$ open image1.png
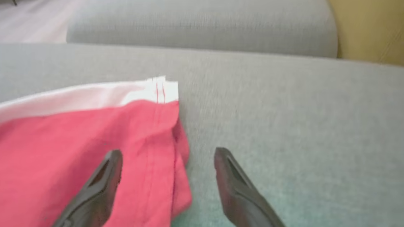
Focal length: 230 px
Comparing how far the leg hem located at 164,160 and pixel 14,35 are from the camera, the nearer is the leg hem located at 164,160.
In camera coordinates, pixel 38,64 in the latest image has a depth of 10.3 inches.
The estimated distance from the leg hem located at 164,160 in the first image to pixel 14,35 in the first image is 63.0 inches.
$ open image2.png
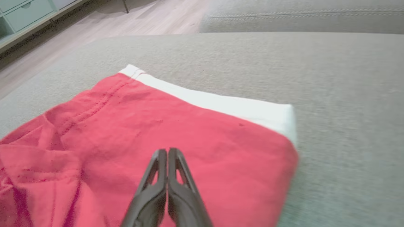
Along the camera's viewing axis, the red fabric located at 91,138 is 5.4 inches out.
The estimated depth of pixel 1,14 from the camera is 62.3 inches.
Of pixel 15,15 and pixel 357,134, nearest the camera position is pixel 357,134.
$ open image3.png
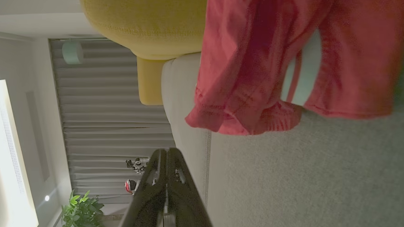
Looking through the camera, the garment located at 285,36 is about 5.8 inches away.
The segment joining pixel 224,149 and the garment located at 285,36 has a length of 9.3 inches.
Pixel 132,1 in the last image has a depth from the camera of 20.2 inches.
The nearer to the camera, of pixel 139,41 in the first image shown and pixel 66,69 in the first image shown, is pixel 66,69 in the first image shown.
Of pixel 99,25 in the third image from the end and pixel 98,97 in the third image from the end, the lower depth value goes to pixel 98,97 in the third image from the end.
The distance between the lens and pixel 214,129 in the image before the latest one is 5.6 inches.
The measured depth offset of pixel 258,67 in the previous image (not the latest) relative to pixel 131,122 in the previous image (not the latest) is 4.3 inches.
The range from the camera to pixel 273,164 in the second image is 5.0 inches.
